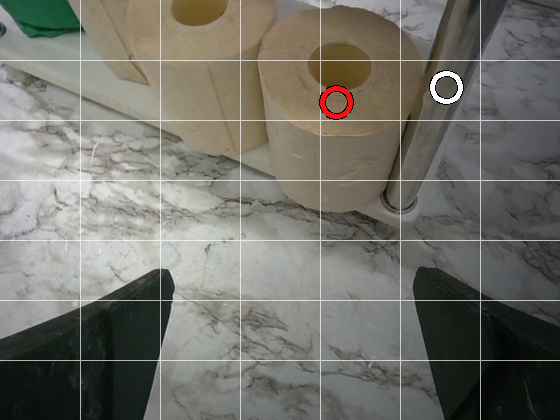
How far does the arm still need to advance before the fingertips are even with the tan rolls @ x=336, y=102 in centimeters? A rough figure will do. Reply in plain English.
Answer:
14 centimeters ahead.
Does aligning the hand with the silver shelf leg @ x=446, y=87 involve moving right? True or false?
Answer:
true
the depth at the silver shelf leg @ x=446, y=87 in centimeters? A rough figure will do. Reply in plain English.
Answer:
The silver shelf leg @ x=446, y=87 sits about 21 centimeters away.
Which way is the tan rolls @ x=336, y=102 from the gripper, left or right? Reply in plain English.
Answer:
Right, judging by the image.
